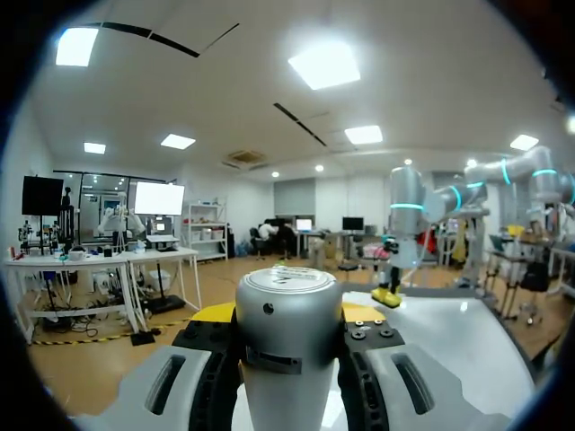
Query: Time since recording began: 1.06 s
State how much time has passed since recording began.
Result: 1.06 s
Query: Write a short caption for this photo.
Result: A gripper holds a silver cylindrical object in a bright lab with a robot arm on the right.
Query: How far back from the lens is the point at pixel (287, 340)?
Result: 0.07 meters
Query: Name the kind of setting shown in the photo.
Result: A robotics lab or workshop
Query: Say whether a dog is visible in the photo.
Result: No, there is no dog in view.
